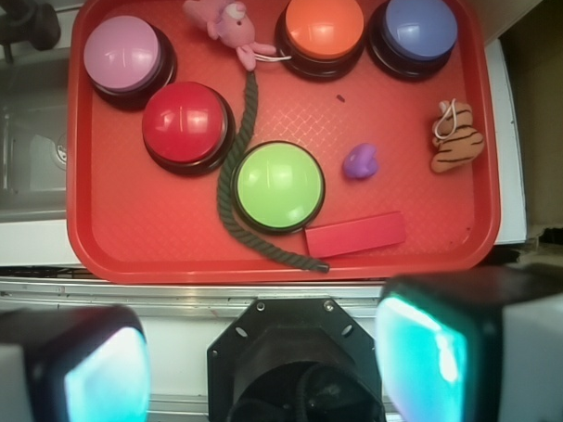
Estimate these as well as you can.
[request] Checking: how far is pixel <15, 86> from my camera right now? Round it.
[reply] Approximately 11 inches.
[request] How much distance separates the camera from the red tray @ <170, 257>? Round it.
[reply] Approximately 11 inches.
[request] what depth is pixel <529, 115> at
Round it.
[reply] Approximately 12 inches.
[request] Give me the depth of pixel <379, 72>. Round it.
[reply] Approximately 12 inches.
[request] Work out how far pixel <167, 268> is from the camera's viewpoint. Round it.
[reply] Approximately 11 inches.
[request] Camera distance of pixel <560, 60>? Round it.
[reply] Approximately 11 inches.
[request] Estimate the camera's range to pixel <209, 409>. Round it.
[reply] Approximately 10 inches.
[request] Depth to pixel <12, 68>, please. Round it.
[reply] Approximately 11 inches.
